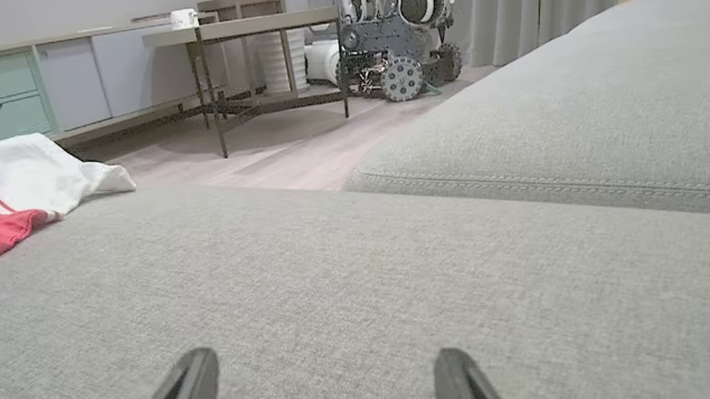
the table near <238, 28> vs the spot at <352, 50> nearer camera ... table near <238, 28>
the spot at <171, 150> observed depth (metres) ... 2.5
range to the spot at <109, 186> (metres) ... 0.4
